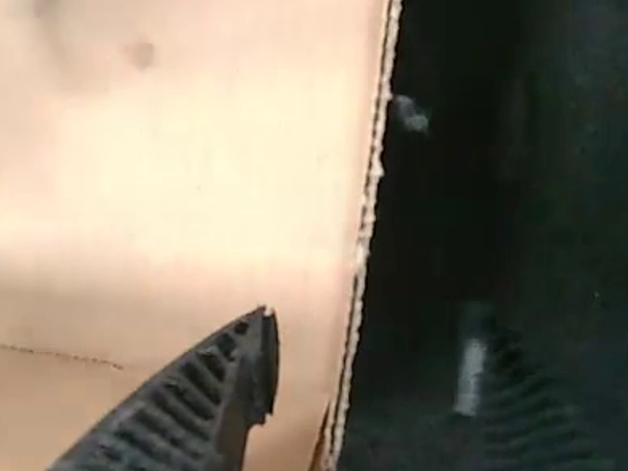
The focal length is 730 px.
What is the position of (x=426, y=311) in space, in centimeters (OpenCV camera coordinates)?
(2.4, 1.6, 15.4)

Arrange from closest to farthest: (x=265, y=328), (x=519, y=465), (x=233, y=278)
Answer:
(x=519, y=465) < (x=265, y=328) < (x=233, y=278)

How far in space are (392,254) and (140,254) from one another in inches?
2.33

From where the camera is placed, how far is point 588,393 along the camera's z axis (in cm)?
15.2

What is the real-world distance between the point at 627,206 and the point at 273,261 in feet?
0.248

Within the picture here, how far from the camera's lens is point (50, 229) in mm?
172

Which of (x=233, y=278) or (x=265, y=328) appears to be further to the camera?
(x=233, y=278)

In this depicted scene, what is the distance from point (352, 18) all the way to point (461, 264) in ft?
0.188

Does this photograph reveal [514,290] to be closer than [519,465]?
No

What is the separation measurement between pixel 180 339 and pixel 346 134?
5.9 cm

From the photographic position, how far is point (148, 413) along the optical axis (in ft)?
0.344

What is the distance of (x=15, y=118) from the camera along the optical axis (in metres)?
0.170

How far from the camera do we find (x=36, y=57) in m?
0.167

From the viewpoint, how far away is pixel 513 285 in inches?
5.95

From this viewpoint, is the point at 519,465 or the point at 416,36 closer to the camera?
the point at 519,465

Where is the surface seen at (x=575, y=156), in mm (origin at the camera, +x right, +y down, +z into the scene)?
(53, -16, 146)

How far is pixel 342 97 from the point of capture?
15.9cm

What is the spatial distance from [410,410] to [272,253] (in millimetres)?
46

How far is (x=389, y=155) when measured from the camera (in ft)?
0.497

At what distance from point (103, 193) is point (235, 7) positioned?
0.052 meters

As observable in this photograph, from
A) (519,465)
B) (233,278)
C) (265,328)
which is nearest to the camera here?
(519,465)

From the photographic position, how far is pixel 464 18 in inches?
5.73

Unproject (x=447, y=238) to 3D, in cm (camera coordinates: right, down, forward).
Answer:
(2.8, 0.1, 15.2)
